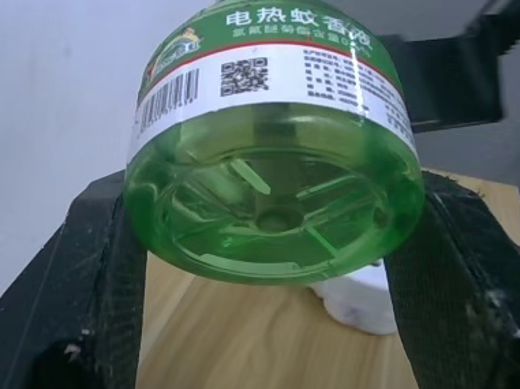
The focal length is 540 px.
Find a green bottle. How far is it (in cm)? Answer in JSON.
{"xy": [275, 172], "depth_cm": 7.1}
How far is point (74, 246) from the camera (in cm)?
7.0
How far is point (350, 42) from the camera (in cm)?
7.4
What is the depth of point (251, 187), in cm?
7.4
